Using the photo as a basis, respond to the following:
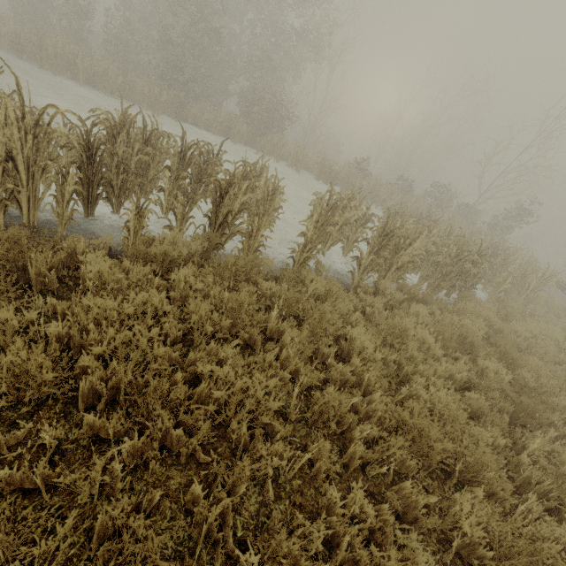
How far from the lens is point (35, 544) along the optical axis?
1.84 metres

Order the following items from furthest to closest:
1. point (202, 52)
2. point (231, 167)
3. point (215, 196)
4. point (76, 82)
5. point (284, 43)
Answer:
point (284, 43)
point (202, 52)
point (76, 82)
point (231, 167)
point (215, 196)

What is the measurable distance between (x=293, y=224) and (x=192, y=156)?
452cm

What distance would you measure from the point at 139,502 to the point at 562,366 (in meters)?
9.71

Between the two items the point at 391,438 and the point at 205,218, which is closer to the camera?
the point at 391,438

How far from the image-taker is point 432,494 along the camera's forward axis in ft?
10.4

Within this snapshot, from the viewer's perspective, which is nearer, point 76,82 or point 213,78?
point 76,82

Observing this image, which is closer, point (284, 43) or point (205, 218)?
point (205, 218)

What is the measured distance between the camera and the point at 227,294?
420 cm

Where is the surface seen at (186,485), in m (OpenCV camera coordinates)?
(-0.82, 1.72, 2.40)

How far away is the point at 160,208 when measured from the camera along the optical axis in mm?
6430

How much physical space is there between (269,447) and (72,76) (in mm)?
25020

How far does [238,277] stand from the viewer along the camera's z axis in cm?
498

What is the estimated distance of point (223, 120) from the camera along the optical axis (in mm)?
20328

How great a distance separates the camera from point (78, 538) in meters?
1.93

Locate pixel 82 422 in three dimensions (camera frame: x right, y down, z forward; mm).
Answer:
(-1772, 1232, 2504)

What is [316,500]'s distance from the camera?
2.69m

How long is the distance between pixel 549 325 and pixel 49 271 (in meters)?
12.8

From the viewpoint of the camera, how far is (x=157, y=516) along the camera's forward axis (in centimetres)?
217

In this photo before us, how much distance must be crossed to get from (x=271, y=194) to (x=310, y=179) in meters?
14.7

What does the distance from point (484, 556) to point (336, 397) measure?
1851mm

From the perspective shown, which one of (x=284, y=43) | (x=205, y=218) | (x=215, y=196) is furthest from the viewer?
(x=284, y=43)

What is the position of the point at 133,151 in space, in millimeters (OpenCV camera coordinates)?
(-3182, -2788, 6008)
